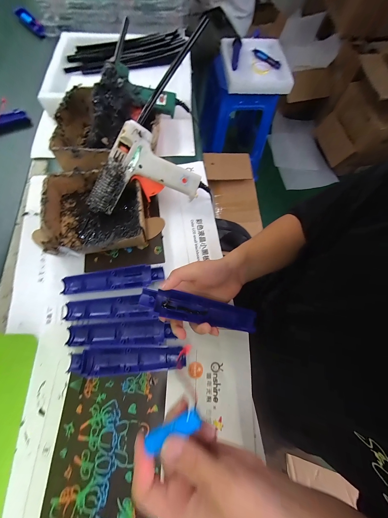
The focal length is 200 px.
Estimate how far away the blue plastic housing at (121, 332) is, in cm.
32.0
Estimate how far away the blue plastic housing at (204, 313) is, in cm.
29.6
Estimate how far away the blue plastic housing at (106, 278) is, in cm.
35.1
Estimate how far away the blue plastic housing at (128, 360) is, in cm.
30.8
